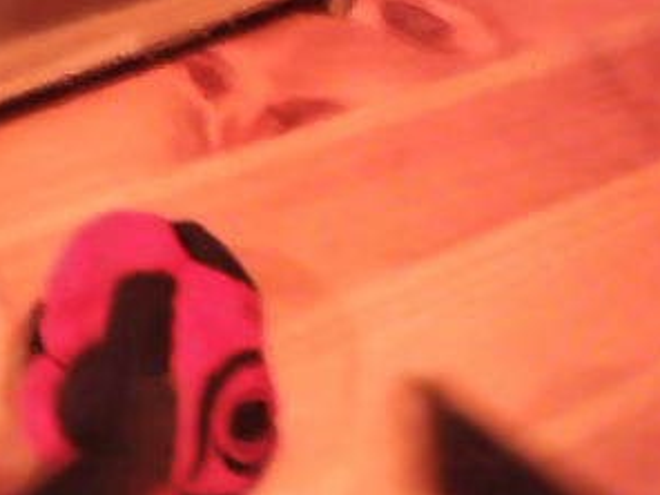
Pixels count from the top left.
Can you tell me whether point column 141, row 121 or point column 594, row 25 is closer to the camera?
The closer one is point column 141, row 121.
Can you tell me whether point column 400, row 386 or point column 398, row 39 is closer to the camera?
The closer one is point column 400, row 386.
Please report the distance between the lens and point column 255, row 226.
25 centimeters or so.
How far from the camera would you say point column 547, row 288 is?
Its depth is about 26 centimeters.
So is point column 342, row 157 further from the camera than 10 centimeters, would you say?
Yep.
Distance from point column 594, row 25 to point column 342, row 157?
Roughly 10 centimeters.
